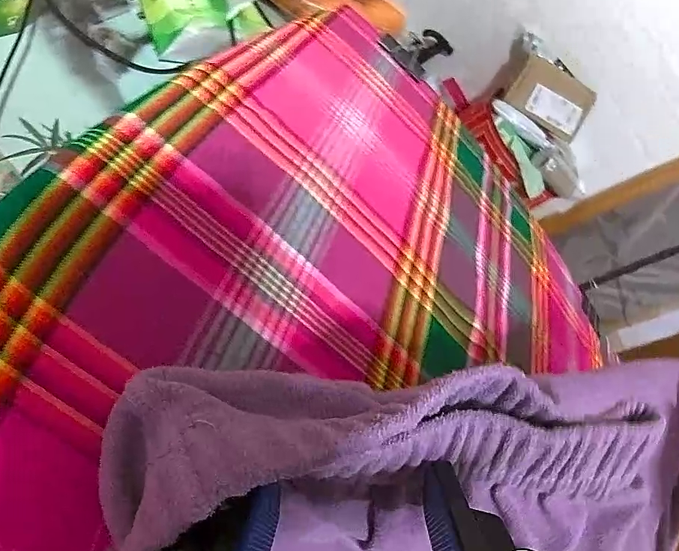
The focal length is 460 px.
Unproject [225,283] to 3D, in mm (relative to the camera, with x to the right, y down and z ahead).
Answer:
(-41, 2, 163)

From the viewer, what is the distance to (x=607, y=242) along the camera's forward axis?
58.57 inches

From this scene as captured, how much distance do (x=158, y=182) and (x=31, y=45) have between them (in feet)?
0.833

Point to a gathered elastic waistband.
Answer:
(509, 439)

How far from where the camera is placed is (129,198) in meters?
0.149

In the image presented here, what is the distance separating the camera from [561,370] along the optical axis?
34.3 cm

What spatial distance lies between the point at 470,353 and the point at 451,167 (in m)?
0.152

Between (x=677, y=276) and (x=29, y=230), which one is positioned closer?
(x=29, y=230)

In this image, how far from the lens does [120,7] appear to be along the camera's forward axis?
0.343 metres

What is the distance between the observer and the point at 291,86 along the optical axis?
0.796ft

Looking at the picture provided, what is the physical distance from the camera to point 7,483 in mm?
90

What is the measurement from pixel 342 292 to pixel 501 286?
0.163 m

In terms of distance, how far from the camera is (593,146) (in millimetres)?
1093

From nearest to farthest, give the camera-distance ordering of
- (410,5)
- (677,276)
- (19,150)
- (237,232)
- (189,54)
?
(237,232) < (19,150) < (189,54) < (410,5) < (677,276)

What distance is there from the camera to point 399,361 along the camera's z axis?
210 mm

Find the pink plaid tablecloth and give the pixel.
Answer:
[210, 251]

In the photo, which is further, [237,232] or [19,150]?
[19,150]

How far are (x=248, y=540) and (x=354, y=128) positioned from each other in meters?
0.235

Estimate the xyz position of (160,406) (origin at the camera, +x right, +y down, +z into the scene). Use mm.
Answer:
(-44, 30, 103)
